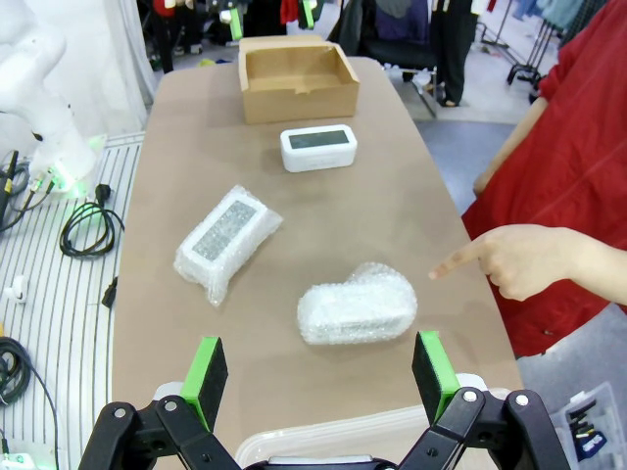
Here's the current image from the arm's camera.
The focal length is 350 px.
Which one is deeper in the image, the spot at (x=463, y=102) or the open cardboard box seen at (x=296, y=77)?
The spot at (x=463, y=102)
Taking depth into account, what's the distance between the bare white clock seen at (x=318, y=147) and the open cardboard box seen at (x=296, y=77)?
About 31.6 centimetres
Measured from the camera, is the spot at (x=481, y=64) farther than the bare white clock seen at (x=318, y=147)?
Yes
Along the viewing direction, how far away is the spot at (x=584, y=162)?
About 43.1 centimetres
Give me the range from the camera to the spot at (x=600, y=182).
About 40.5 centimetres
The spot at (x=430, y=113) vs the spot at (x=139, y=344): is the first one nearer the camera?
No
